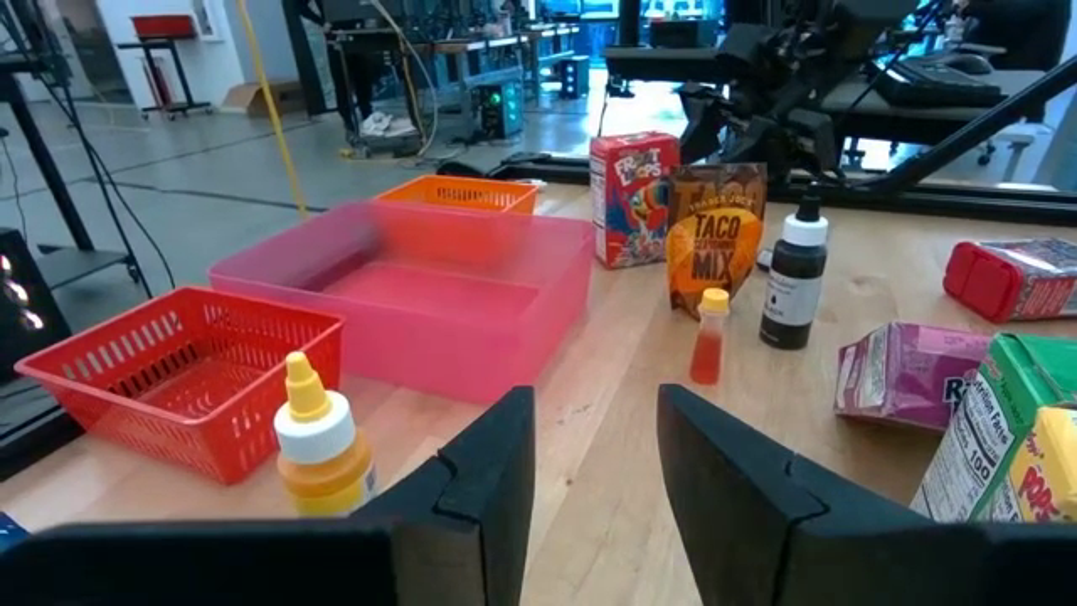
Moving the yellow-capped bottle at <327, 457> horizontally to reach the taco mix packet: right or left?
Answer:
Right
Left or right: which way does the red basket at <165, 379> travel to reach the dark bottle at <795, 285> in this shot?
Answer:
Right
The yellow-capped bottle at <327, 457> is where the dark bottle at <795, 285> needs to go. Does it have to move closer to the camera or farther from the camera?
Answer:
Closer
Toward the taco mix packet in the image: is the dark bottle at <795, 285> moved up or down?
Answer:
Up
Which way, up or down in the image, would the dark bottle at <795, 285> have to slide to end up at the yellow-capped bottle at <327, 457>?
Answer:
Down
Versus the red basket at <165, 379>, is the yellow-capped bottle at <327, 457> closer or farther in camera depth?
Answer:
Closer
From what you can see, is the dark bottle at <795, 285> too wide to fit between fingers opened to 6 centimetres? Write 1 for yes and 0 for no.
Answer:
0
